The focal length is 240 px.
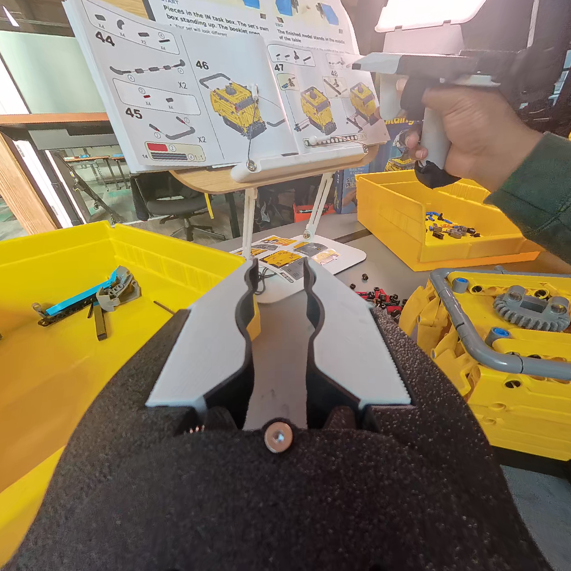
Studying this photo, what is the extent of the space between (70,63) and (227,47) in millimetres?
3642

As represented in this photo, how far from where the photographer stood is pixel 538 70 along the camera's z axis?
21.1cm

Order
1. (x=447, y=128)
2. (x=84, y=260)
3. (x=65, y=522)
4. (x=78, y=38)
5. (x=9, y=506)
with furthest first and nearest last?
(x=84, y=260), (x=447, y=128), (x=78, y=38), (x=9, y=506), (x=65, y=522)

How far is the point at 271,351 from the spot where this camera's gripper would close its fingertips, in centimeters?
13.0

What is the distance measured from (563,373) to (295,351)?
0.611 ft

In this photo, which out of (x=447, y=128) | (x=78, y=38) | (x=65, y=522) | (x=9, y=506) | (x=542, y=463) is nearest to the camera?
(x=65, y=522)

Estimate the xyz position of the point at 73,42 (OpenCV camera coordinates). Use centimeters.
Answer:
(-211.9, -243.1, 239.6)

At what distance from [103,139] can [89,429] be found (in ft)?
5.405

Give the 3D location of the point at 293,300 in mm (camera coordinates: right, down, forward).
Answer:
(11, 20, 325)

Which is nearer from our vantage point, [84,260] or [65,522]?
[65,522]

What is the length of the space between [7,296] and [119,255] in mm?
124

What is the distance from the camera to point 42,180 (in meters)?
2.203

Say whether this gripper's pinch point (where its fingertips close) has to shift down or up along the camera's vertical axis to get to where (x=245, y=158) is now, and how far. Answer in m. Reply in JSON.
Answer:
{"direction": "up", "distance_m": 0.121}

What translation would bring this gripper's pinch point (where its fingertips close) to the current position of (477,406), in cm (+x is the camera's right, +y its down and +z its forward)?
(9.7, 7.5, -3.2)

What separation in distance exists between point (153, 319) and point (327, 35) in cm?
44.6

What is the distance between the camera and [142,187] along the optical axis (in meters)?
2.047

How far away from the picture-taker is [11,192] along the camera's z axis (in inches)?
65.55

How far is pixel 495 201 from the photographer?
0.888ft

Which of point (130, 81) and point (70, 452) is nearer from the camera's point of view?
point (70, 452)

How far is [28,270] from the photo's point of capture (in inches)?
11.54

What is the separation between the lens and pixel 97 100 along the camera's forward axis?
264.1 cm

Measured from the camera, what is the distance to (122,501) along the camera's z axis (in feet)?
0.141

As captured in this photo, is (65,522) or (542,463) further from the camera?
(542,463)

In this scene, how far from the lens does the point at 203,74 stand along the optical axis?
236 millimetres

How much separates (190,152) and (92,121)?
1.377 metres

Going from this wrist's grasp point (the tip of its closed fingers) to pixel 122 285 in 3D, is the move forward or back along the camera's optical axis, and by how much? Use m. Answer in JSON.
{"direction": "forward", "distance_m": 0.194}

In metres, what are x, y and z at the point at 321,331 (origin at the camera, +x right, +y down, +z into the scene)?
(0.013, 0.016, 0.085)
